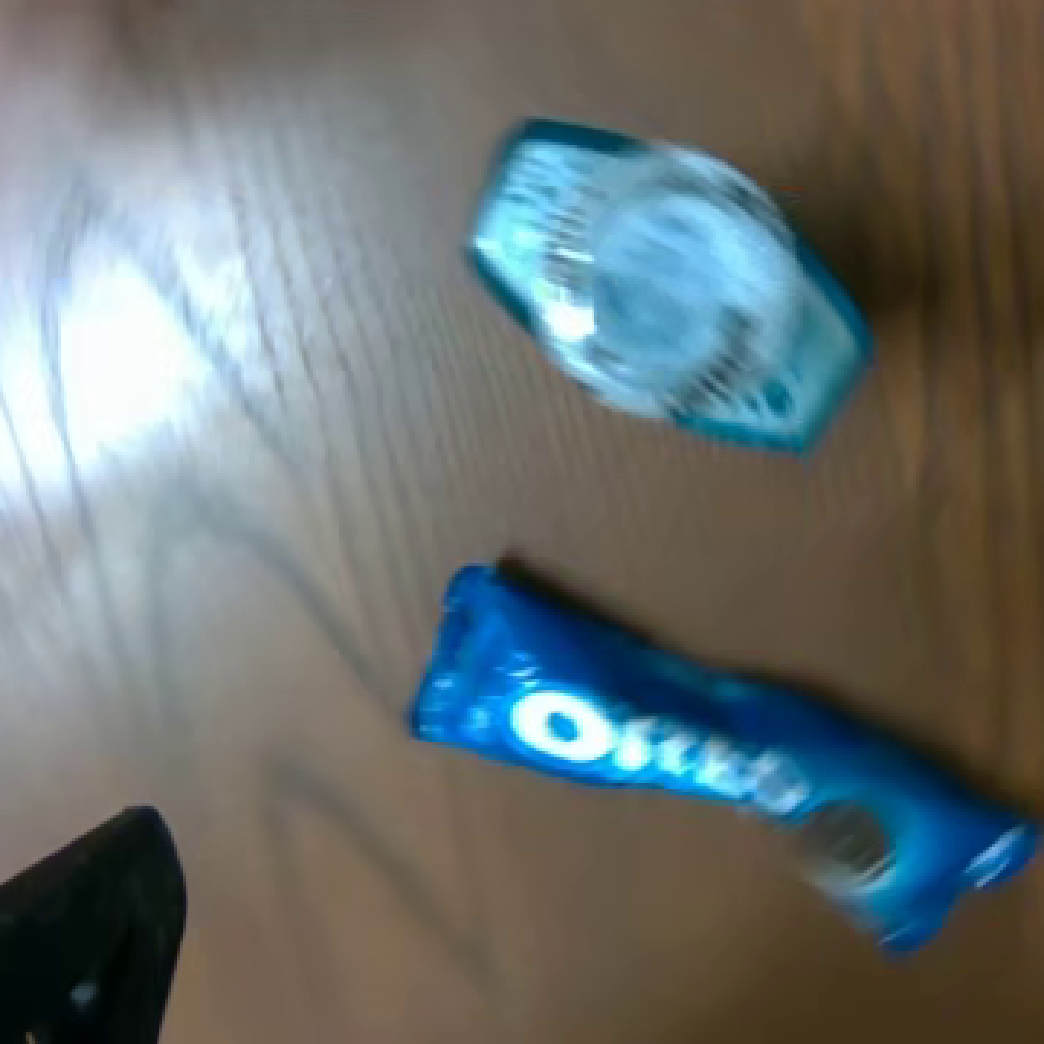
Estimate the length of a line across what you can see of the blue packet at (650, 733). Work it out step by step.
Real size: about 19.0 cm
Edge pixels: (438, 638), (988, 886)
Apparent size = sqrt((988 - 438)^2 + (886 - 638)^2) = 603 px
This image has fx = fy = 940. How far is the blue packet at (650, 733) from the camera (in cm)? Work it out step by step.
Depth = focal length * real size / apparent size = 940 * 19.0 / 603 = 29.6 cm
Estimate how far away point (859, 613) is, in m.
0.298
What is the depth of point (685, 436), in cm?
28.8
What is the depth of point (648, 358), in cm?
11.3
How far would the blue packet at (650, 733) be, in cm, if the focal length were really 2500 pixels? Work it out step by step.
Depth = focal length * real size / apparent size = 2500 * 19.0 / 603 = 78.8 cm
